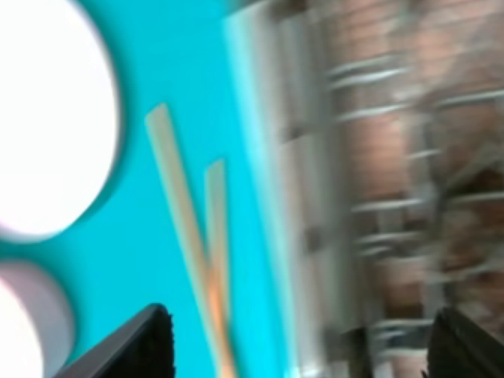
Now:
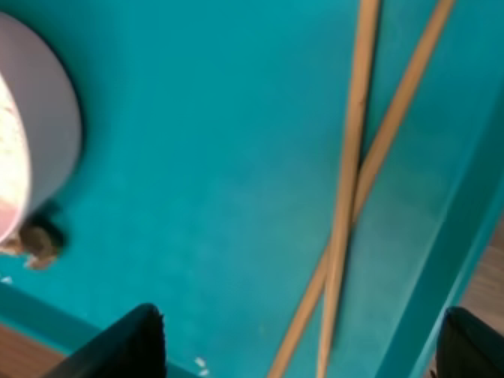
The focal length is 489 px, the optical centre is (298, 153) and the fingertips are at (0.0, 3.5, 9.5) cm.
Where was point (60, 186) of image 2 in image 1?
[67, 356]
